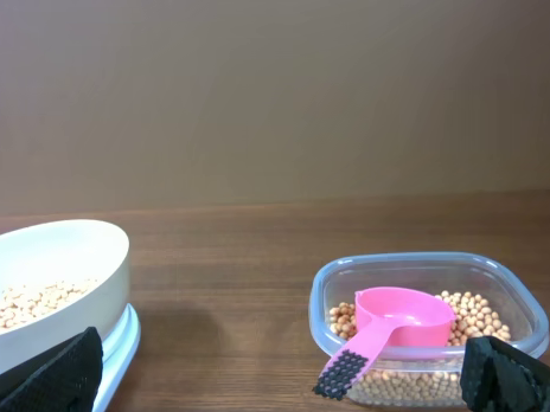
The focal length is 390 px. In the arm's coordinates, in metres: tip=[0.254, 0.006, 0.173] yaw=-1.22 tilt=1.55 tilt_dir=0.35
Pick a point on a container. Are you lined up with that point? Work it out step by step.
Container: pixel (409, 379)
Going straight down, the gripper lands: below the image
Offset right in the image ≈ 0.070 m
Offset up in the image ≈ 0.113 m
Image right, in the arm's axes = (cos(yaw), sin(yaw)) = (cos(-1.22), sin(-1.22)) = (0.344, -0.939)
Image up, in the arm's axes = (-sin(yaw), cos(yaw)) = (0.939, 0.344)
Move = offset right × image right + offset up × image up = 0.070 × (0.344, -0.939) + 0.113 × (0.939, 0.344) = (0.130, -0.027) m
Goal = tip + move = (0.254, 0.006) + (0.130, -0.027) = (0.384, -0.021) m
Length of the move = √(0.130² + (-0.027)²) = 0.133 m
Lined up (within 0.02 m)? 0.133 ≥ 0.02, so no
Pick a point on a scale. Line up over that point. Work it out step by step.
Scale: pixel (128, 333)
Going straight down, the gripper lands: below the image
Offset right in the image ≈ -0.155 m
Offset up in the image ≈ 0.189 m
Image right, in the arm's axes = (cos(yaw), sin(yaw)) = (cos(-1.22), sin(-1.22)) = (0.344, -0.939)
Image up, in the arm's axes = (-sin(yaw), cos(yaw)) = (0.939, 0.344)
Move = offset right × image right + offset up × image up = -0.155 × (0.344, -0.939) + 0.189 × (0.939, 0.344) = (0.124, 0.211) m
Goal = tip + move = (0.254, 0.006) + (0.124, 0.211) = (0.378, 0.217) m
Length of the move = √(0.124² + 0.211²) = 0.245 m
Lined up before moving (within 0.02 m)? 0.245 ≥ 0.02, so no
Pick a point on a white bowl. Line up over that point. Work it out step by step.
White bowl: pixel (70, 250)
Going straight down, the gripper lands: below the image
Offset right in the image ≈ -0.226 m
Offset up in the image ≈ 0.254 m
Image right, in the arm's axes = (cos(yaw), sin(yaw)) = (cos(-1.22), sin(-1.22)) = (0.344, -0.939)
Image up, in the arm's axes = (-sin(yaw), cos(yaw)) = (0.939, 0.344)
Move = offset right × image right + offset up × image up = -0.226 × (0.344, -0.939) + 0.254 × (0.939, 0.344) = (0.161, 0.300) m
Goal = tip + move = (0.254, 0.006) + (0.161, 0.300) = (0.415, 0.306) m
Length of the move = √(0.161² + 0.300²) = 0.340 m
Lined up before moving (within 0.02 m)? 0.340 ≥ 0.02, so no
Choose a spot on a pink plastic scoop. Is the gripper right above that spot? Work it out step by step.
Pink plastic scoop: pixel (407, 308)
Going straight down, the gripper lands: below the image
Offset right in the image ≈ 0.088 m
Offset up in the image ≈ 0.186 m
Image right, in the arm's axes = (cos(yaw), sin(yaw)) = (cos(-1.22), sin(-1.22)) = (0.344, -0.939)
Image up, in the arm's axes = (-sin(yaw), cos(yaw)) = (0.939, 0.344)
Move = offset right × image right + offset up × image up = 0.088 × (0.344, -0.939) + 0.186 × (0.939, 0.344) = (0.205, -0.019) m
Goal = tip + move = (0.254, 0.006) + (0.205, -0.019) = (0.459, -0.013) m
Length of the move = √(0.205² + (-0.019)²) = 0.206 m
Lined up (within 0.02 m)? 0.206 ≥ 0.02, so no
